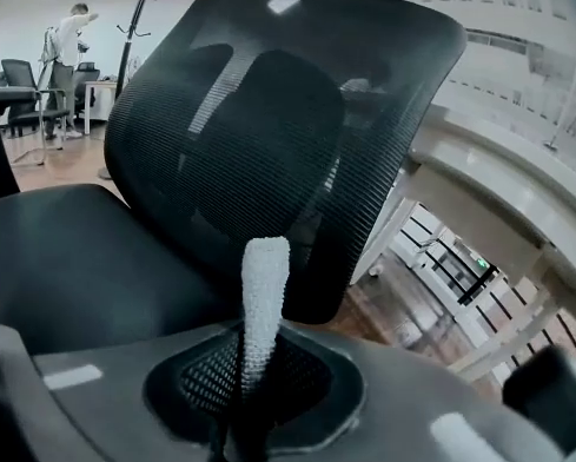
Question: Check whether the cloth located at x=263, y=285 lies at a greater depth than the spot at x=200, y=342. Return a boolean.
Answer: true

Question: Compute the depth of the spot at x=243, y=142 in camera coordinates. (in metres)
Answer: Maybe 0.178 m.

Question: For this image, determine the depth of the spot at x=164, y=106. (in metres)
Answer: 0.186 m or so.

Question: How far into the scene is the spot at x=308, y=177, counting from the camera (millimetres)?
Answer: I'd say 169 mm.

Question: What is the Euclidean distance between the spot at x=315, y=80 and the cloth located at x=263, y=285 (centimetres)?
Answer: I'd say 21.0 cm.

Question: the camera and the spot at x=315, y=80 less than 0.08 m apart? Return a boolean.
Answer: false

